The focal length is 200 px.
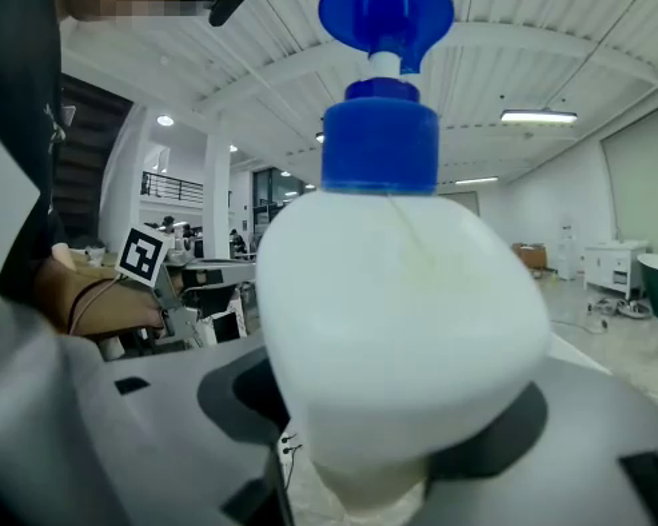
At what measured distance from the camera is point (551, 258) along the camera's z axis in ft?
9.587

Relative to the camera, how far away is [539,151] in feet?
8.058

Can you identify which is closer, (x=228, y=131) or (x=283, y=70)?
(x=283, y=70)

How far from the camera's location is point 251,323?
293.9cm

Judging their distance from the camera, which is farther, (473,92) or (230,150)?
(230,150)

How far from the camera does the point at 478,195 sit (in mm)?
4965

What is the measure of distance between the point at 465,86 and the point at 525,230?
4644 mm

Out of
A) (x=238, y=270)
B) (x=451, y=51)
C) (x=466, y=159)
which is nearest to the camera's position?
(x=238, y=270)

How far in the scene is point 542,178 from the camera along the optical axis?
2757 mm

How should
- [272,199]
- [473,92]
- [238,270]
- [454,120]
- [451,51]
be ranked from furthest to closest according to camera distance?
[272,199]
[454,120]
[473,92]
[451,51]
[238,270]

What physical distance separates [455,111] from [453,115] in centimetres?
10.5

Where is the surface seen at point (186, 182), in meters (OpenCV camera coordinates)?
(-5.814, -2.960, 7.031)

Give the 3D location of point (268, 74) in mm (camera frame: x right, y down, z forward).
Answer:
(-629, -1657, 1357)

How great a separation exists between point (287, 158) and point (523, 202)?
5994 millimetres

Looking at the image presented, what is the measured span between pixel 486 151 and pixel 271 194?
6607 millimetres

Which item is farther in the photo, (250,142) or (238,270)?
(250,142)

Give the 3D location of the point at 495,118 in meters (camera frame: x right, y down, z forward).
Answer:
(2.369, -2.066, 1.822)

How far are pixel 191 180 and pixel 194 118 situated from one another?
6985 millimetres

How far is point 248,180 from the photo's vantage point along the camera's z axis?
7223mm

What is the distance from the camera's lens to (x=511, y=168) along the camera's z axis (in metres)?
3.314

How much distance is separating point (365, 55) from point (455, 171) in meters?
4.461

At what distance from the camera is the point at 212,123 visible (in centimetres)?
198.8

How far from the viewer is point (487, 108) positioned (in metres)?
1.675
